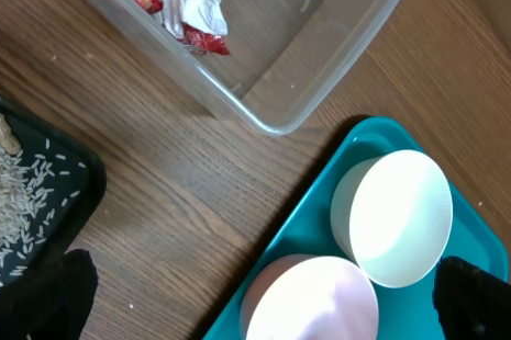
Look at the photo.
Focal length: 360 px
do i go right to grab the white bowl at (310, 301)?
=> Yes.
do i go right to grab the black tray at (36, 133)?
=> No.
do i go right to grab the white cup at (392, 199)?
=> Yes.
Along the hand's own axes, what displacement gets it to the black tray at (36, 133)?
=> Left by 0.147 m, down by 0.022 m, forward by 0.137 m.
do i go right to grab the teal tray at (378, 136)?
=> Yes.
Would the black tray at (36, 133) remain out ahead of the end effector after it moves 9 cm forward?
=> Yes.
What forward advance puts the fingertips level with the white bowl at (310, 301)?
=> 0.143 m.
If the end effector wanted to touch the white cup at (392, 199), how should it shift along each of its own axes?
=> Right by 0.122 m, down by 0.127 m, forward by 0.215 m.
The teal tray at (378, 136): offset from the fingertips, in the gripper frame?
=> Right by 0.110 m, down by 0.075 m, forward by 0.246 m.
